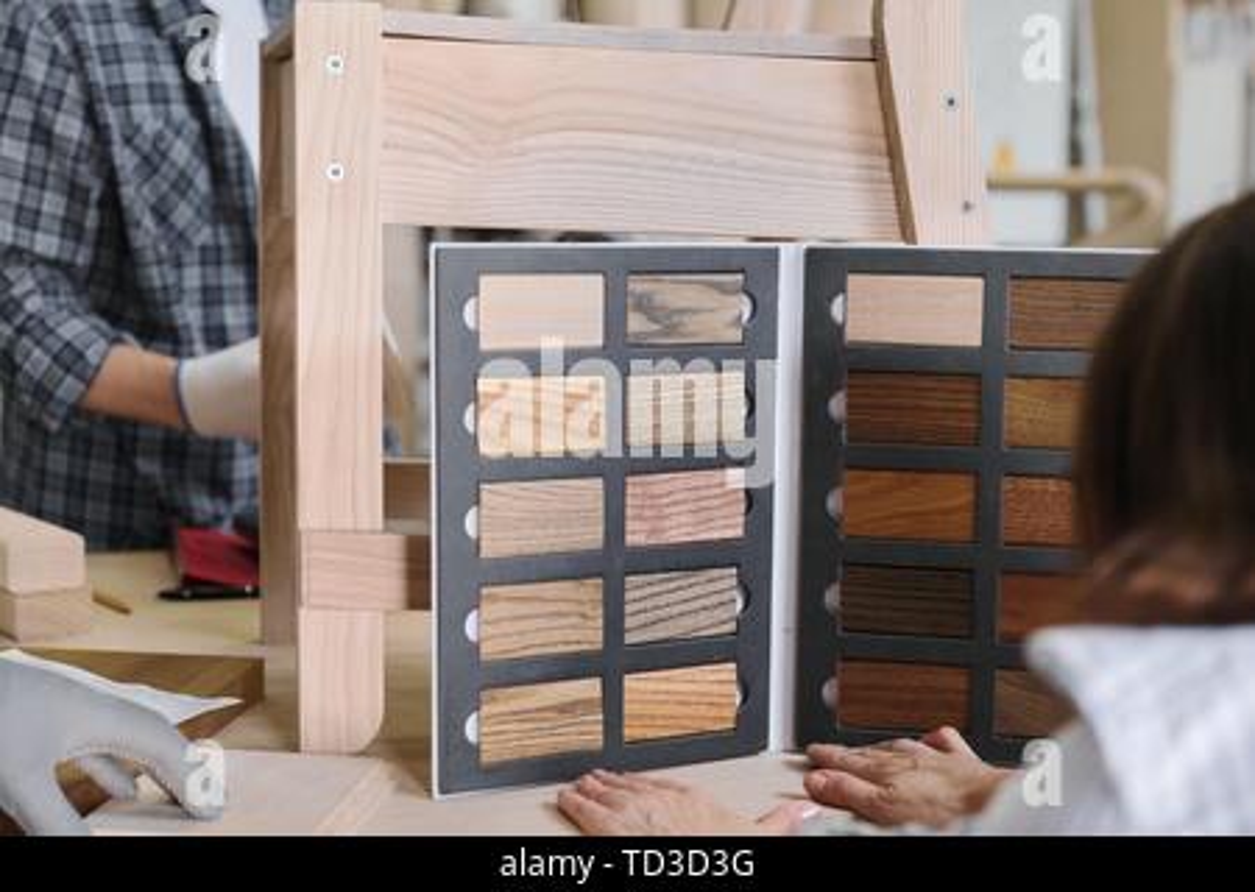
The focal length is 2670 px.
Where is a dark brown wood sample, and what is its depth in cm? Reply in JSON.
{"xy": [907, 600], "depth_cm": 151.1}
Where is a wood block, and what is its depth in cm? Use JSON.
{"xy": [910, 505], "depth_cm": 150.7}
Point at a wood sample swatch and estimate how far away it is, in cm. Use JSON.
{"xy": [916, 310], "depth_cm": 150.3}
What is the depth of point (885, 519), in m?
1.509
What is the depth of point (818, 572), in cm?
151.4
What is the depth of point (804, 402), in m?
1.513
